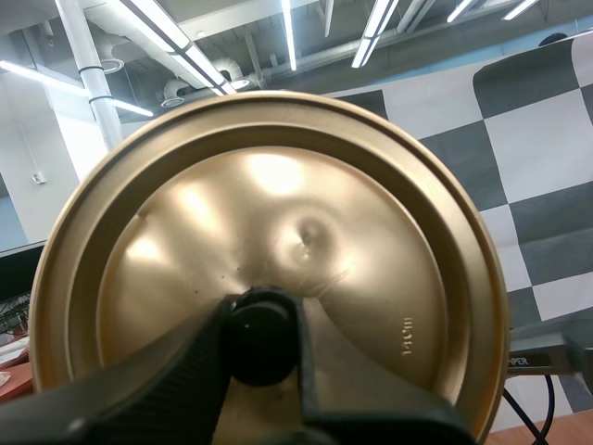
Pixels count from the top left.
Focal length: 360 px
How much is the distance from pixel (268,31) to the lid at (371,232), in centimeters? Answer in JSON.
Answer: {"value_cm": 490.8}
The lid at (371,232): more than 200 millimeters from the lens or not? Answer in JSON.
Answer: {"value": false}
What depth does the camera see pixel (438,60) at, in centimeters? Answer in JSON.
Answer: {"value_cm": 536.5}
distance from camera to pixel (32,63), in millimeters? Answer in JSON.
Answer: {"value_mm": 3127}
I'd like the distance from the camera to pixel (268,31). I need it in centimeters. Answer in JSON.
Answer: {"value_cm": 443.0}
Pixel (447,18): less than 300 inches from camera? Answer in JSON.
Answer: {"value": true}
